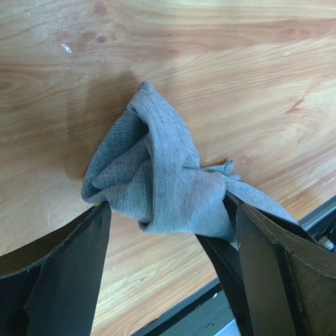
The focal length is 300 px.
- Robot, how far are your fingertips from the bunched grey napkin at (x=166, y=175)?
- I'd put it at 1.8 cm.
